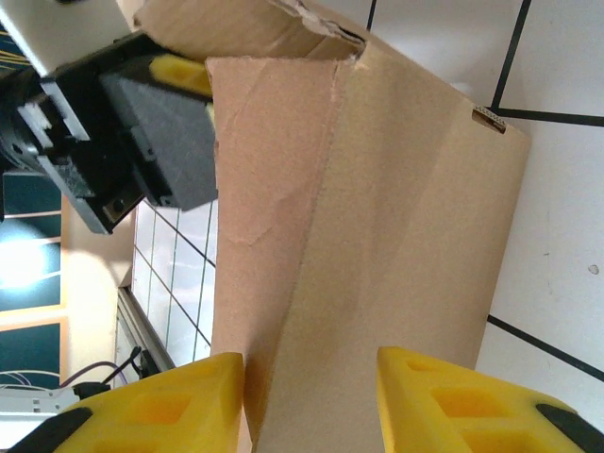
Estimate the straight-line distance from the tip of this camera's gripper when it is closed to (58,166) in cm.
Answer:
12.4

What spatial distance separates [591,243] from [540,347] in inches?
2.09

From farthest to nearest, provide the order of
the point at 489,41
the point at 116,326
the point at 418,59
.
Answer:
the point at 116,326
the point at 418,59
the point at 489,41

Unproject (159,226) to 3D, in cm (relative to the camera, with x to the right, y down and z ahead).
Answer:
(-22.5, -0.7, 59.1)

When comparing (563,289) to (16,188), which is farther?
(16,188)

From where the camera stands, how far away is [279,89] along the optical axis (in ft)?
0.259

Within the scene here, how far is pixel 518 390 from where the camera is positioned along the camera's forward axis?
66mm

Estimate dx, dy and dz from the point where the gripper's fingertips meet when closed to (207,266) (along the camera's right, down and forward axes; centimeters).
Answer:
(-11.8, 1.0, 36.2)

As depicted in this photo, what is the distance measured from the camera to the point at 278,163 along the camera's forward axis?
82 mm

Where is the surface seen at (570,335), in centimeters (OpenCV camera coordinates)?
(11.8, 4.6, 16.2)

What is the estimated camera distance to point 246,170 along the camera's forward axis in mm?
91

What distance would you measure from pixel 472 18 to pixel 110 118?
0.599 ft

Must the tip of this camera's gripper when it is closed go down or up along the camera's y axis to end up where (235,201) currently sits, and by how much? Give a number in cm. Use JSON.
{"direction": "up", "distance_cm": 4.2}

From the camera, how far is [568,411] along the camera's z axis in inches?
2.37

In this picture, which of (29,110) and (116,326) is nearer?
(29,110)

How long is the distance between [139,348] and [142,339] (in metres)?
0.017

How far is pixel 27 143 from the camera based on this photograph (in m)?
0.173

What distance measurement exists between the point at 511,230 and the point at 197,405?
0.557 ft

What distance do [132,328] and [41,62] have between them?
2.254 ft

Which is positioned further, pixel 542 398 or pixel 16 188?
pixel 16 188

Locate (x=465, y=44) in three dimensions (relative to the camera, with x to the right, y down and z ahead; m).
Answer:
(0.087, -0.098, 0.195)

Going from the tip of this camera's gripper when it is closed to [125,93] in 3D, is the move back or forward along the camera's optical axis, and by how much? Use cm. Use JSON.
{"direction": "forward", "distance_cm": 3.9}

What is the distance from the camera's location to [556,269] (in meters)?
0.166

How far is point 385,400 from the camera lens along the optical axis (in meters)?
0.083

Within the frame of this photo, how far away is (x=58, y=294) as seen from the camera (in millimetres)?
754

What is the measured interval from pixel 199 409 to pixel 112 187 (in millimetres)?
129

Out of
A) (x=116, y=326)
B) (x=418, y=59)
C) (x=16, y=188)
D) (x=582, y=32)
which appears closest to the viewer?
(x=582, y=32)
